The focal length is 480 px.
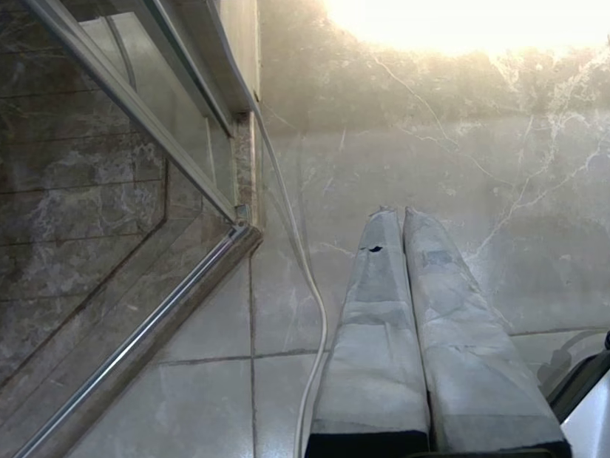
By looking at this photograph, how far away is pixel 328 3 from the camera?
0.682 m

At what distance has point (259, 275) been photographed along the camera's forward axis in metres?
0.619

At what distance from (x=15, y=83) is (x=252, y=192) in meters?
0.372

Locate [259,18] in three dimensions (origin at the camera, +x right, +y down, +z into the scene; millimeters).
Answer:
(-69, -314, 732)

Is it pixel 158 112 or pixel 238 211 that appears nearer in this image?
pixel 158 112

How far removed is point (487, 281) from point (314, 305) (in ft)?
0.729

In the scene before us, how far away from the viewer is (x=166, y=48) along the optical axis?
0.453 metres

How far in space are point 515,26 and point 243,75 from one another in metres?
0.405

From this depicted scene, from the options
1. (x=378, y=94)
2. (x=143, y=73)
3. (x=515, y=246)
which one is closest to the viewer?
(x=143, y=73)

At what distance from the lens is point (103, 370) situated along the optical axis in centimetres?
56.1

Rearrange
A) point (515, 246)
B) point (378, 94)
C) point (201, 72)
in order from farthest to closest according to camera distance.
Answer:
point (378, 94) > point (515, 246) > point (201, 72)

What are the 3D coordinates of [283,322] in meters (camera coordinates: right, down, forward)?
(-0.029, 0.116, 0.598)

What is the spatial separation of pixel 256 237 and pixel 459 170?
285 mm

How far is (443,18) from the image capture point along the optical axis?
0.702 meters

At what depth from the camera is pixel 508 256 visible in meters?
0.592

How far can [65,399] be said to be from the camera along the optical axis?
0.558 meters

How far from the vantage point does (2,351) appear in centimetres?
59.3

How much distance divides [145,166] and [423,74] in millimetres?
405

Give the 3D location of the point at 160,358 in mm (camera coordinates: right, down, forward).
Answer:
(-175, 157, 591)

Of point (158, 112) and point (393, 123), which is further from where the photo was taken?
point (393, 123)

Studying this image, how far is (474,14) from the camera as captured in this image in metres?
0.698

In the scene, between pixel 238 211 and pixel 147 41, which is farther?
pixel 238 211

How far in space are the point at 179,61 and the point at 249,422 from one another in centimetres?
40.0
